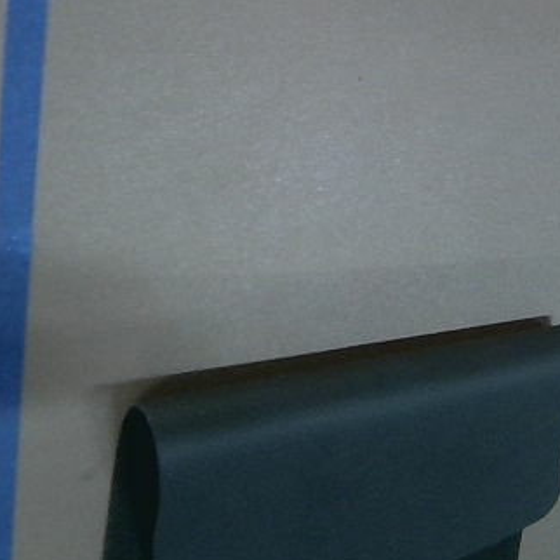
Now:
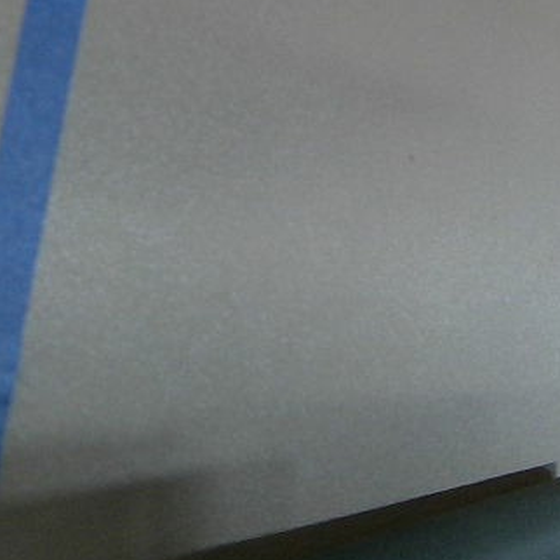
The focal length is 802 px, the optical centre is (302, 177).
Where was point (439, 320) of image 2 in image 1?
[408, 201]
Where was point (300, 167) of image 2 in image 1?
[240, 96]
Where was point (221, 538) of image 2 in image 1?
[208, 354]
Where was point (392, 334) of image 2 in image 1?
[355, 213]
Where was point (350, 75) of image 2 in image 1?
[281, 20]
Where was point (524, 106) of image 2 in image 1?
[495, 11]
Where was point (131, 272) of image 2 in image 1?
[105, 181]
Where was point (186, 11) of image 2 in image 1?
[120, 2]
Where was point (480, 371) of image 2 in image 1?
[466, 240]
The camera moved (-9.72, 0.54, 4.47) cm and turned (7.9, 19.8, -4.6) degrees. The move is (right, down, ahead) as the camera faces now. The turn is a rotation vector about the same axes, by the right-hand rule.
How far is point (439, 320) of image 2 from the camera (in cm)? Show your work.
In image 1: (408, 201)
Lens distortion: small
With the camera's turn undone = (408, 201) rotated by (-7.9, -19.8, 4.6) degrees = (120, 312)
Shift in x = 120 - 439 = -319 px
Pixels from centre = 120 - 302 = -182 px
Depth = (focal length * move right - pixels from centre * move ahead) / shift = (802 * (-9.72) - (-182) * 4.47) / (-319) = (-7795.44 - (-813.54)) / (-319) = -6981.9 / (-319) = 21.9 cm
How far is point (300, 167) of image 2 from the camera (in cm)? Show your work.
In image 1: (240, 96)
Lens distortion: small
With the camera's turn undone = (240, 96) rotated by (-7.9, -19.8, 4.6) degrees = (-55, 189)
Shift in x = -55 - 300 = -355 px
Pixels from centre = -55 - 302 = -357 px
Depth = (focal length * move right - pixels from centre * move ahead) / shift = (802 * (-9.72) - (-357) * 4.47) / (-355) = (-7795.44 - (-1595.79)) / (-355) = -6199.65 / (-355) = 17.5 cm
